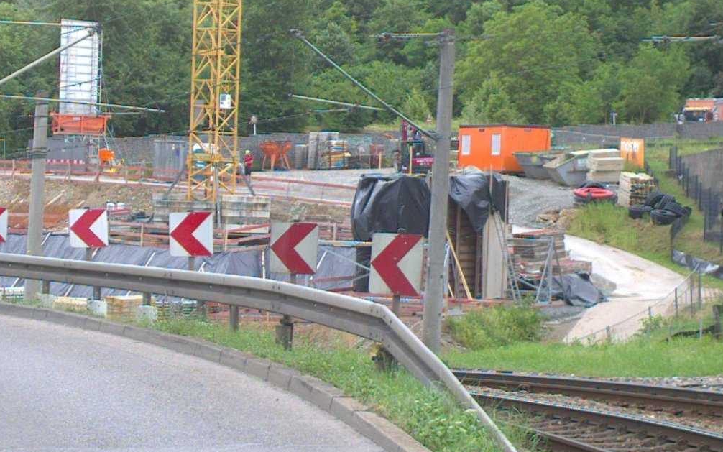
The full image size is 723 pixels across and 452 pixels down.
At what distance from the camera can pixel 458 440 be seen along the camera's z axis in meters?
16.2

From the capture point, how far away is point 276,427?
1807 centimetres

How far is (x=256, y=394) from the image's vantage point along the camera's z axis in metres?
21.0

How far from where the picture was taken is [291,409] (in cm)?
1945

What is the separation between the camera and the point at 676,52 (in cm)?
3280

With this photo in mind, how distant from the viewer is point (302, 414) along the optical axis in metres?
19.1

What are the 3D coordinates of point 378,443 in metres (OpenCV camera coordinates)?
(0.12, 1.49, 16.99)

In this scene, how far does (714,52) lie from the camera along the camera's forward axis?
32861mm

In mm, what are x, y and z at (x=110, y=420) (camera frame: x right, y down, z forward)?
(-1886, 1450, 18440)

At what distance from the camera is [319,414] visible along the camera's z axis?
62.9ft

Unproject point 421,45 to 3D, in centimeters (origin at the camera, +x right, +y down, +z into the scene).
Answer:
(76, -229, 3144)

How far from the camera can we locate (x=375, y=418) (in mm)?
17572
